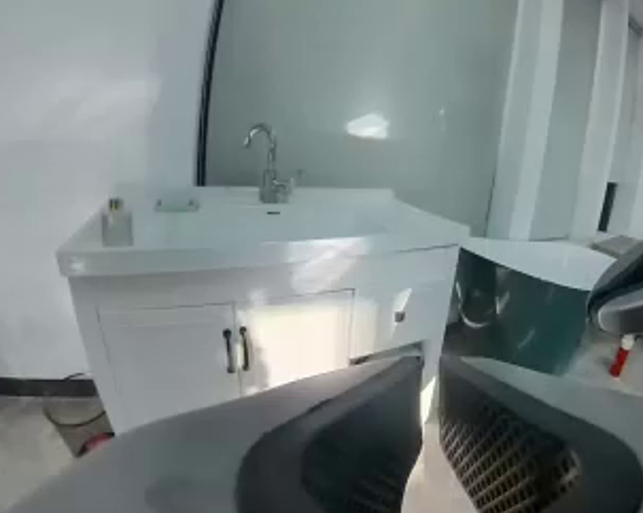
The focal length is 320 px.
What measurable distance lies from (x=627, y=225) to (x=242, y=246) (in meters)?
3.289

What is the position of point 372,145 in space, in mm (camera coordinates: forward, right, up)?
(1329, 207, 482)

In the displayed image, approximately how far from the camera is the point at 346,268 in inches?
31.30

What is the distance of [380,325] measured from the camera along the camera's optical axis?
0.893 metres

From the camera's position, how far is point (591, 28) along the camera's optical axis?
1438 millimetres

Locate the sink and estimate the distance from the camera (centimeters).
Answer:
(257, 219), 100.9 centimeters

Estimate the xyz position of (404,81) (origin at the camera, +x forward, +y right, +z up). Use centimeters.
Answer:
(126.1, 33.7, 78.0)

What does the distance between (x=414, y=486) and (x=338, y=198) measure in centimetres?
102.0

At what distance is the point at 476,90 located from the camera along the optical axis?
4.531 feet

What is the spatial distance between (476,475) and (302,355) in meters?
0.796

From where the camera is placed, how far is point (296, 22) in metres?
1.054

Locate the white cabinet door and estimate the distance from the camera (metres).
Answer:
(160, 361), 0.739 metres

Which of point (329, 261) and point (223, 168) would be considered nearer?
point (329, 261)

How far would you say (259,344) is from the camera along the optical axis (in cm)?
80.1

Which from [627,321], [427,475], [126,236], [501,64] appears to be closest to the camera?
[627,321]

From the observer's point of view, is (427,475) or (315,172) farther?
(315,172)

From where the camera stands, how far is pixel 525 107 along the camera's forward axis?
1.383 meters

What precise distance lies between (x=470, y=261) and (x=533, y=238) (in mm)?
1214

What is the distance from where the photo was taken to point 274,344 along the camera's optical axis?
814mm
